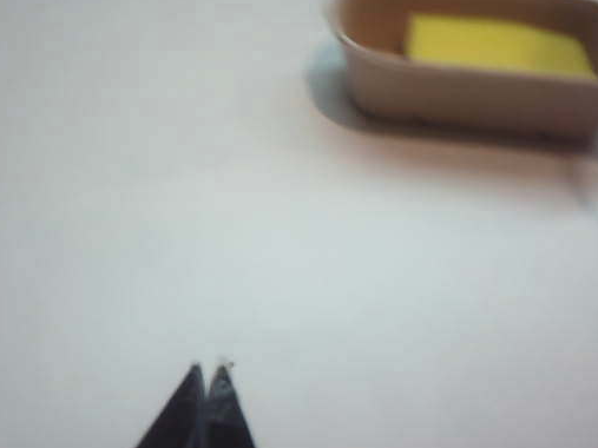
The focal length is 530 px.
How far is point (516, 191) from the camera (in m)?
0.284
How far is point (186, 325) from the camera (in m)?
0.219
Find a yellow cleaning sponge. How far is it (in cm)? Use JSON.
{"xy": [458, 40], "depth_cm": 32.6}
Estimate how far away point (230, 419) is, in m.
0.081
